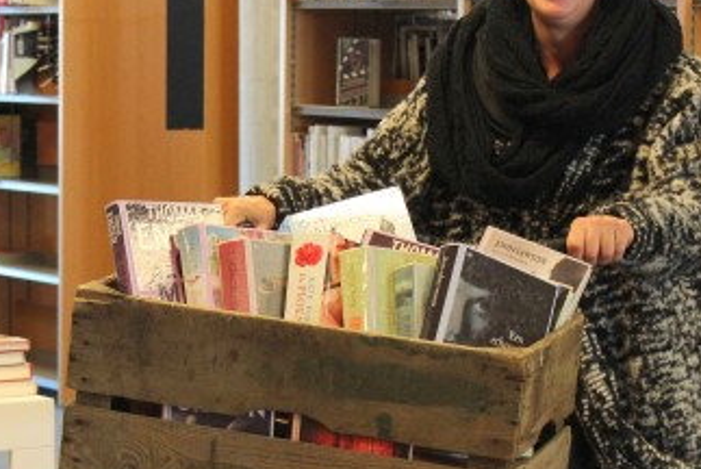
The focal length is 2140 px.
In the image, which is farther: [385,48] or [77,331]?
[385,48]

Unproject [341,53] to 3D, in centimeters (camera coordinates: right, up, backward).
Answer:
(-3, 66, -778)

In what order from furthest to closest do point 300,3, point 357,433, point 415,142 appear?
point 300,3, point 415,142, point 357,433

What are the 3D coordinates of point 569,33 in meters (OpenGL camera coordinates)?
(0.28, 0.26, -2.77)

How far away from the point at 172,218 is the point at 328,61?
5.41 meters

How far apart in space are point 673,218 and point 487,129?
12.4 inches

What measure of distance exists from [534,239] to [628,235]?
314 mm

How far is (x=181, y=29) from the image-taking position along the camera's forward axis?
898cm

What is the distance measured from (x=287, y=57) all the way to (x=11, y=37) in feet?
5.89

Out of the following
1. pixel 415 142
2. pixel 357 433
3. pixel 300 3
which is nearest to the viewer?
pixel 357 433

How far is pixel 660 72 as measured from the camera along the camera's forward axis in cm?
271

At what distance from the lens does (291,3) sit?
7.78 metres

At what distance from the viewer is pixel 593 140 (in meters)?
2.75

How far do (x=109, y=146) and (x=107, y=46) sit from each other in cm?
41

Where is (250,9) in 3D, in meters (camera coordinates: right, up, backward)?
(-0.43, 0.96, -9.13)

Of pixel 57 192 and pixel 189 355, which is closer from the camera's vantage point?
pixel 189 355

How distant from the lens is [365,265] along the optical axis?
2382 millimetres

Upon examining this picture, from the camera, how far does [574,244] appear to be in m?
2.48

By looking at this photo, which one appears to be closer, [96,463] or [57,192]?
[96,463]

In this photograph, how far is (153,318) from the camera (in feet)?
7.88

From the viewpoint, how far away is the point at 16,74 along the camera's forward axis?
360 inches

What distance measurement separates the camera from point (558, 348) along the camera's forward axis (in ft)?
7.89

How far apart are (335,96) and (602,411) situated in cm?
518
